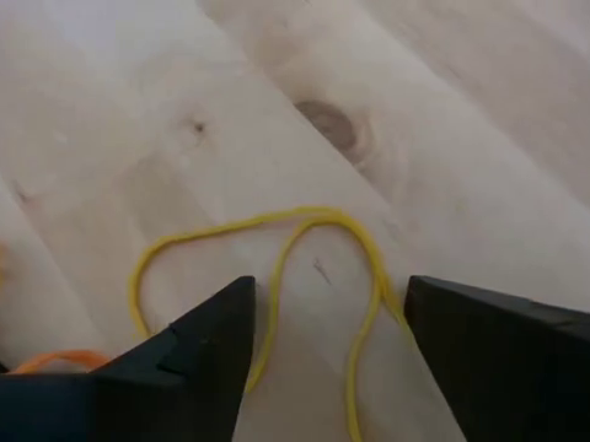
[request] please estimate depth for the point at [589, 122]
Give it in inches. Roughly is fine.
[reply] I'd estimate 5 in.
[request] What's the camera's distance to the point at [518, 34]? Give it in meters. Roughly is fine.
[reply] Its depth is about 0.13 m.
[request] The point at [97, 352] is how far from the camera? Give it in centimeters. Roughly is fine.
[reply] Somewhere near 11 cm.
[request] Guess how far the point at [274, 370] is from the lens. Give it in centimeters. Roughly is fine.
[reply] Depth: 10 cm.
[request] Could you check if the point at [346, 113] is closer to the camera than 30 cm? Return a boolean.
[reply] True
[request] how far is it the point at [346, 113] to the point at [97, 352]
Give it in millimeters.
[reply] Straight line: 99 mm.
